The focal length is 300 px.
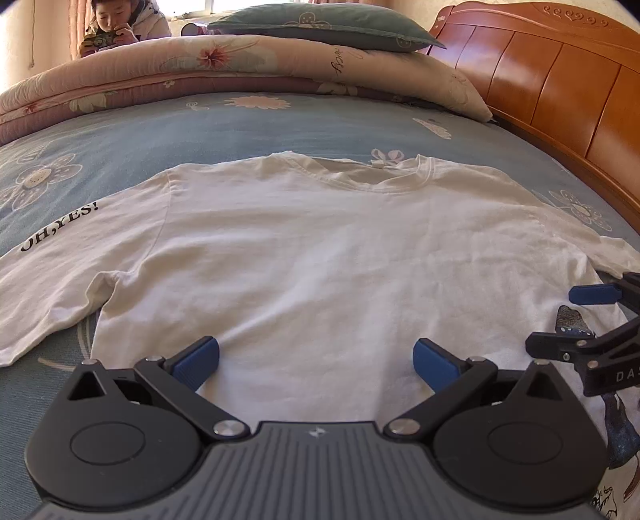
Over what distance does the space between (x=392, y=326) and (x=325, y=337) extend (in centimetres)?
4.1

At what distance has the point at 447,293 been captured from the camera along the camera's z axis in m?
0.195

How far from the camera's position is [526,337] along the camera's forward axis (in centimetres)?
16.9

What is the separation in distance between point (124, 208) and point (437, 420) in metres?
0.272

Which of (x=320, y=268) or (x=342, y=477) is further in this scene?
(x=320, y=268)

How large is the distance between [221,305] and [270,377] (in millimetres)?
54

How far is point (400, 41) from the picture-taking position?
0.704 m

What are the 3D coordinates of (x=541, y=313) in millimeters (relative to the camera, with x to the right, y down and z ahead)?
(178, 34, 185)

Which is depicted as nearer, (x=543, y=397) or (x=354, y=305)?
(x=543, y=397)

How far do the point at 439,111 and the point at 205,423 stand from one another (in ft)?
3.472

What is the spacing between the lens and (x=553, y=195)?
1.401 feet

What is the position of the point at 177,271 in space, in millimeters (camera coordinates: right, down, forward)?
(-89, 1, 177)

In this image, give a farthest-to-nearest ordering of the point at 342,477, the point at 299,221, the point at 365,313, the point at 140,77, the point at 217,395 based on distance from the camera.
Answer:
1. the point at 140,77
2. the point at 299,221
3. the point at 365,313
4. the point at 217,395
5. the point at 342,477

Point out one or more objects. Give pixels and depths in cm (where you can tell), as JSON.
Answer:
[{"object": "wooden headboard", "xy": [560, 80]}, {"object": "white long-sleeved shirt", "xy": [320, 248], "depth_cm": 21.6}, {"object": "green pillow", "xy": [320, 24], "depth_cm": 66.6}, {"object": "child", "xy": [119, 24]}, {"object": "folded floral quilt", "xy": [239, 67], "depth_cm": 62.8}]

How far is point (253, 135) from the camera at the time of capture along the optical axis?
0.393 m

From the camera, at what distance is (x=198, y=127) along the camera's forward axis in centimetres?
41.3

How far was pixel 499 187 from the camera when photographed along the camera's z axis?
1.097 ft

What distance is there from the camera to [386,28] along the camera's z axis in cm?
67.2
